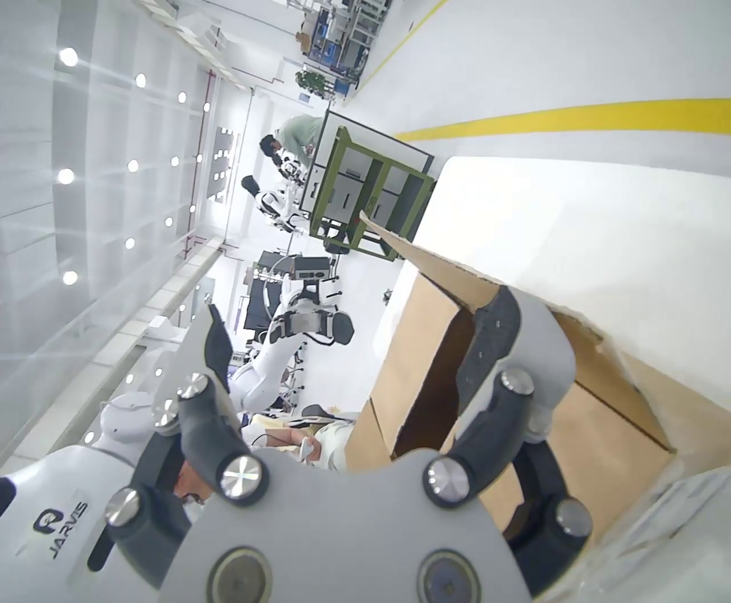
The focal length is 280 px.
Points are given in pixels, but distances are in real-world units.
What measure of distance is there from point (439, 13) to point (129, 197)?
5506mm

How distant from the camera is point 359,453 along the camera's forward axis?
0.428 meters

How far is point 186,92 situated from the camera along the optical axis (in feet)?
17.764

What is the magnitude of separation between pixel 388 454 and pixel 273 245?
645.4 cm

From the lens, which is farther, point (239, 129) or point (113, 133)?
point (239, 129)

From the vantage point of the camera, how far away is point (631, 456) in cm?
12.7

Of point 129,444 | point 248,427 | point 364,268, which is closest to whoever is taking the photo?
point 129,444

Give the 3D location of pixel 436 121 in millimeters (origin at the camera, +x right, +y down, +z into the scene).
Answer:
(662, -1340, 2123)

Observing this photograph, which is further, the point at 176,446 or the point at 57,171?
the point at 57,171

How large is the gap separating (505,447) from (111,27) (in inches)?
254.21

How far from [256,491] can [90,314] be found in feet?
20.672

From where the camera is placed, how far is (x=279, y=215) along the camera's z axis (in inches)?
129.09

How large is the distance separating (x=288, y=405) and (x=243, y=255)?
3871 millimetres

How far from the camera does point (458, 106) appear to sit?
73.55 inches

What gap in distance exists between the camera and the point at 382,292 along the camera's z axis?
2472 millimetres

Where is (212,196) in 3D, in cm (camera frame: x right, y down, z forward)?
(-332.5, -220.5, 639.8)

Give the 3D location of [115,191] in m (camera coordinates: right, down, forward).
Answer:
(-4.033, -1.665, 4.462)

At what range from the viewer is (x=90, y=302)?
4443 millimetres

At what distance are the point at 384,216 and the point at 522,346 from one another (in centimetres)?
210.1

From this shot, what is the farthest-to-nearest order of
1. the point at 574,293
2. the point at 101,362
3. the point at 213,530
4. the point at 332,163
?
the point at 101,362, the point at 332,163, the point at 574,293, the point at 213,530

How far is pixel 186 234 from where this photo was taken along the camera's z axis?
6.390 meters

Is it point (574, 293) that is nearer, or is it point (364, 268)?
point (574, 293)

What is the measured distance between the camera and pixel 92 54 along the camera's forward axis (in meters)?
3.470
